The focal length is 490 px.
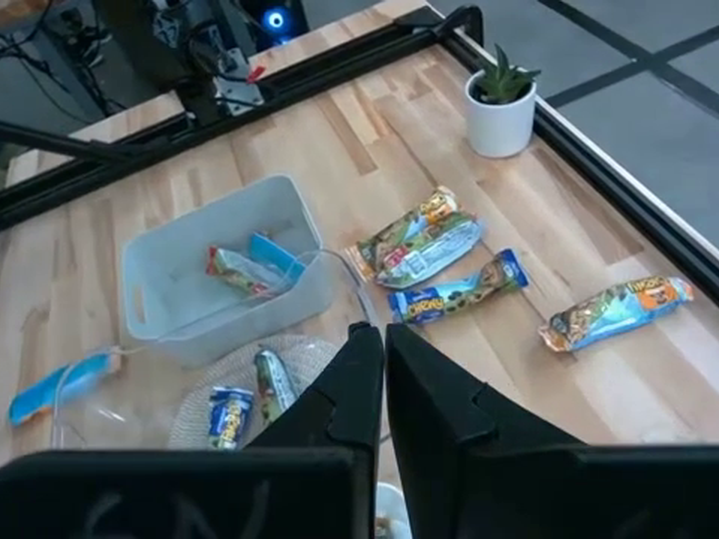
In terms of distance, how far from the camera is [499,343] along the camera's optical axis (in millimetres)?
440

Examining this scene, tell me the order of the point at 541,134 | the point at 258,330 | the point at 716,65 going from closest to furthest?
1. the point at 258,330
2. the point at 541,134
3. the point at 716,65

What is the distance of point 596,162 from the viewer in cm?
52.3

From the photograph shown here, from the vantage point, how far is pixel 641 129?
1.702 meters

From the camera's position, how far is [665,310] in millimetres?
416

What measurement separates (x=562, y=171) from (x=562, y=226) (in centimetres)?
7.9

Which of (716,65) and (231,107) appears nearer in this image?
(231,107)

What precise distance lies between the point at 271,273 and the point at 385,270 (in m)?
0.121

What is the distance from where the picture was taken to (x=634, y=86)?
1836mm

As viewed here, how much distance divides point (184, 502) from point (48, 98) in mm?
2016

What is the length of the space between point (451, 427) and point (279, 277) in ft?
1.480

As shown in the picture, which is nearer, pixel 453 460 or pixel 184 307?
pixel 453 460

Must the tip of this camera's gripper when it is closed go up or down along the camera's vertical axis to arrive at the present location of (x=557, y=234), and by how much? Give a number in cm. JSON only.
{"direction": "up", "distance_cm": 5.3}

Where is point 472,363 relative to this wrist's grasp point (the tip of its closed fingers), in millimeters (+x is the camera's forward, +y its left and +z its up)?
(326, -93, -65)

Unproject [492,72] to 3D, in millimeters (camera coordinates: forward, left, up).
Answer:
(532, -144, 214)

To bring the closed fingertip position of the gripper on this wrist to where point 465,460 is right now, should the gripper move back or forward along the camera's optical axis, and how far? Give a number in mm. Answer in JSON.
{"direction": "back", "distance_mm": 48}

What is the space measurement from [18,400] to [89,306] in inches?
4.97

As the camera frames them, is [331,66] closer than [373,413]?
No

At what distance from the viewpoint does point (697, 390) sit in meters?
0.383

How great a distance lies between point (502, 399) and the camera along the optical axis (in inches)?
2.87

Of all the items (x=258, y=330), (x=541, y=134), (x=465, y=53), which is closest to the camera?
(x=258, y=330)

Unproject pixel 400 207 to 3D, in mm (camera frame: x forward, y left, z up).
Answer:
(561, -47, 71)

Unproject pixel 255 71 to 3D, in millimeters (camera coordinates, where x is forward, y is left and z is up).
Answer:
(754, 163, 311)

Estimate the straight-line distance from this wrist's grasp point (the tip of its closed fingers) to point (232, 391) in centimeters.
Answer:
36.0

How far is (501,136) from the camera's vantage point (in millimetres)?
548

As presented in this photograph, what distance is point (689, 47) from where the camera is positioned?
1897 millimetres

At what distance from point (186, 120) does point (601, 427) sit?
668 mm
